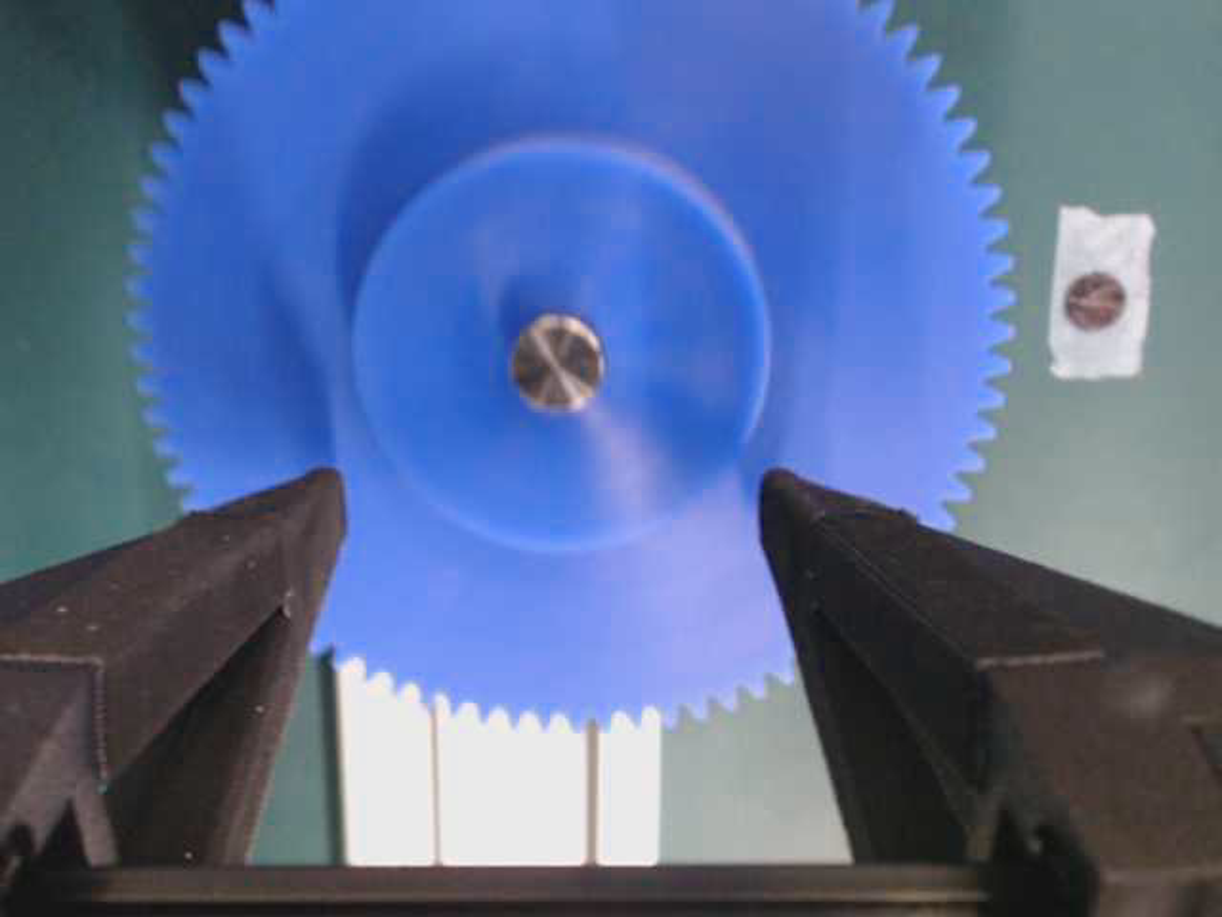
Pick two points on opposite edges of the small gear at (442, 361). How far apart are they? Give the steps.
Real size ≈ 12.6 cm
Endpoints: (140, 361), (1003, 361)
Size in the image = 1003 - 140 = 863 px
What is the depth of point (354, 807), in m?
0.243
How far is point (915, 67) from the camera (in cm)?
16.5
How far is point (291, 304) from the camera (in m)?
0.174
